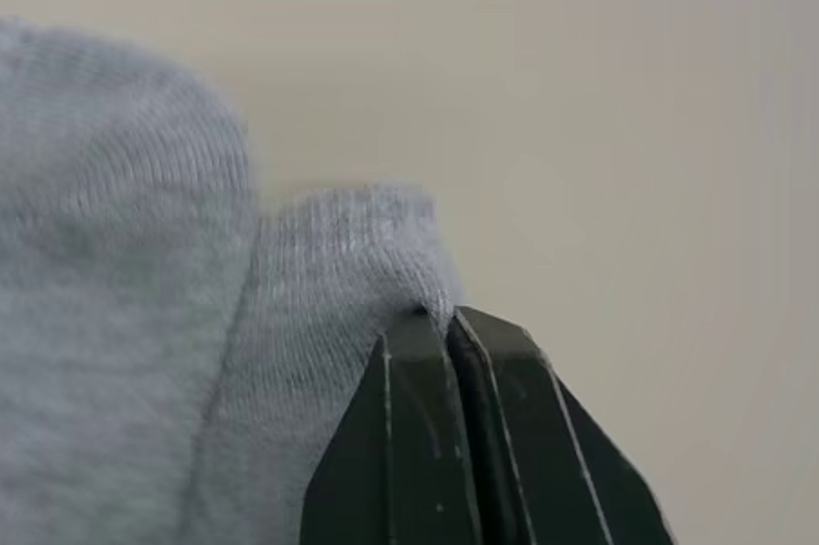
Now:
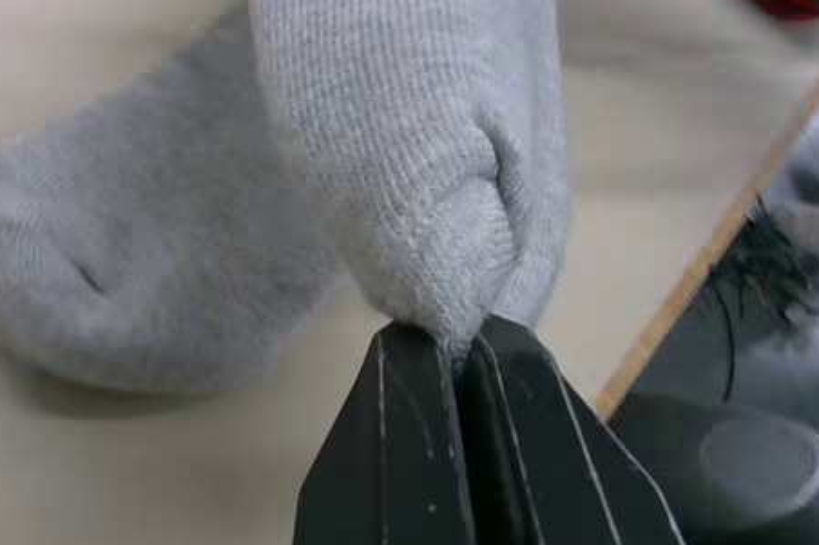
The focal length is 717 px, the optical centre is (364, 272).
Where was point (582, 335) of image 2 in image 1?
out of view
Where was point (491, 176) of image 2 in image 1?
moved
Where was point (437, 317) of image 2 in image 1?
moved
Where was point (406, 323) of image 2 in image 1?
on the gripper
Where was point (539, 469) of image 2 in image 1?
on the gripper
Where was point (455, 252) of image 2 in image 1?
moved
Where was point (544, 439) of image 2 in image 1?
on the gripper
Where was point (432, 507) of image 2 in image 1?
on the gripper
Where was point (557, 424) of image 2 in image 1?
on the gripper
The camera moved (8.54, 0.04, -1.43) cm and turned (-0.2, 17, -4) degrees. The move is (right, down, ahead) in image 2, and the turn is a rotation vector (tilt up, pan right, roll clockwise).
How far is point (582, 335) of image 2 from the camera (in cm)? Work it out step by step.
In image 1: out of view, so can't triangulate
Estimated depth ≈ 20.0 cm
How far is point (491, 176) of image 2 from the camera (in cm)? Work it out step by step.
In image 1: it moved, so can't triangulate
Estimated depth ≈ 9.3 cm
